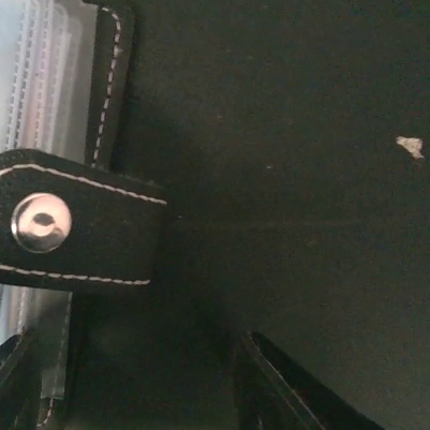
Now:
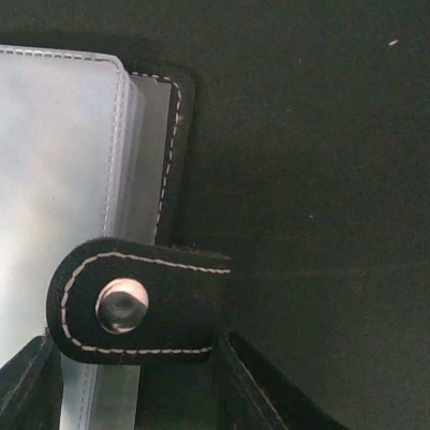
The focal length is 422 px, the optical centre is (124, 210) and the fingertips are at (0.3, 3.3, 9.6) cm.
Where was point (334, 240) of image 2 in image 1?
[288, 190]
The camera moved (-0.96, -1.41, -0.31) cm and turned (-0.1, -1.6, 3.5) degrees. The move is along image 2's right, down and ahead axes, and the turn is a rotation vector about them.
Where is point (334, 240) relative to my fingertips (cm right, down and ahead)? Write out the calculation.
Match in image 1: (288, 190)
Lens distortion: small
Corrected for the turn = (288, 190) rotated by (0.1, 1.6, -3.5) degrees = (300, 179)
Parallax in y = 179 − 240 = -61 px
Pixels from centre = 179 − 210 = -31 px
Depth = (focal length × move down − pixels from centre × move ahead) ÷ parallax = (422 × (-1.41) − (-31) × (-0.31)) ÷ (-61) = (-595.02 − 9.61) ÷ (-61) = -604.63 ÷ (-61) = 9.9 cm
Right of the camera = (x − centre x) × depth ÷ focal length = (334 − 124) × 9.9 ÷ 422 = 4.9 cm
Down from the camera = (y − centre y) × depth ÷ focal length = (240 − 210) × 9.9 ÷ 422 = 0.7 cm
Offset = (right, down, depth) − fingertips = (4.9, 0.7, 9.9) − (0.3, 3.3, 9.6) = (4.6, -2.6, 0.3) cm
Would closing now pinch that exact spot? no
